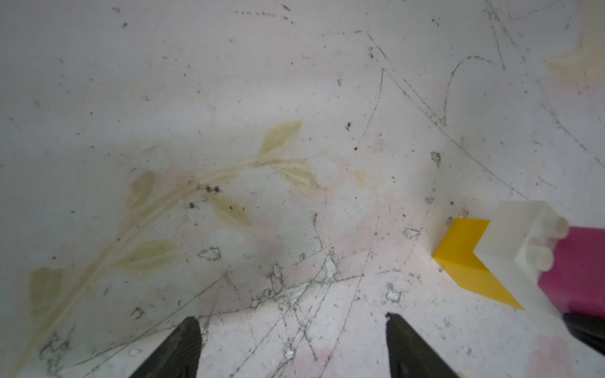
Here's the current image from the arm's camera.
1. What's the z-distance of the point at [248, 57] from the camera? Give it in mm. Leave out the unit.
137
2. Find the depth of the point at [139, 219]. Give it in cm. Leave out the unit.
11.8
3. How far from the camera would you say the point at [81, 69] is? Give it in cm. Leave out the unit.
11.4
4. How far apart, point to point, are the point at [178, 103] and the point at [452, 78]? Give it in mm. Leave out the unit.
179
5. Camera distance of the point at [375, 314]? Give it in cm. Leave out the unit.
15.2
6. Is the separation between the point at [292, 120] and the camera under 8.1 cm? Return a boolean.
false
